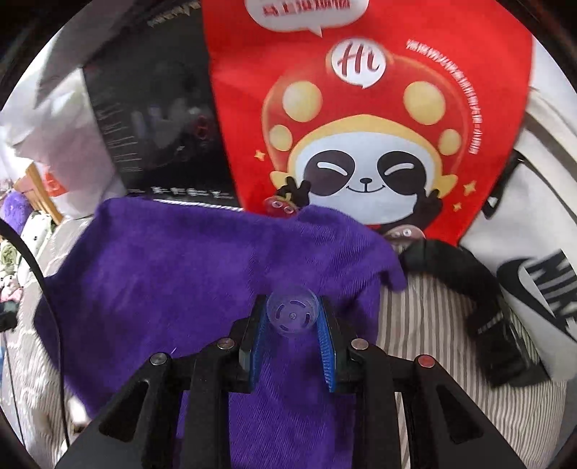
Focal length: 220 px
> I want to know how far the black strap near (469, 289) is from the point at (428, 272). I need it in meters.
0.046
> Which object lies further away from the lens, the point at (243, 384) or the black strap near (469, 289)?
black strap near (469, 289)
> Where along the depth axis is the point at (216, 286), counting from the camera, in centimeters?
17.6
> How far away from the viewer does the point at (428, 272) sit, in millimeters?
182
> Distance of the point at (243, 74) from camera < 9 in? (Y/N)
Y.
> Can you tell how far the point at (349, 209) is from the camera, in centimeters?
17.4
